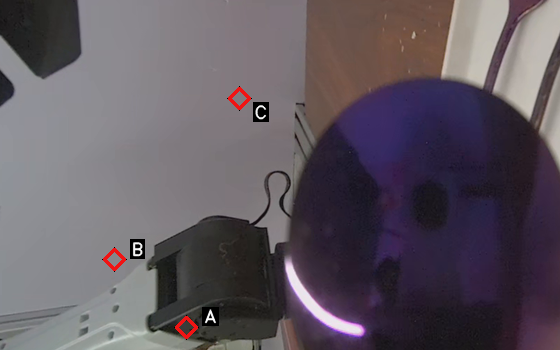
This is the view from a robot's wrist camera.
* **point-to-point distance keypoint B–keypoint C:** 28.7 cm.
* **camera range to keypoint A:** 38.8 cm.
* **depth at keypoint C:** 69.2 cm.
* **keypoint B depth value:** 77.0 cm.
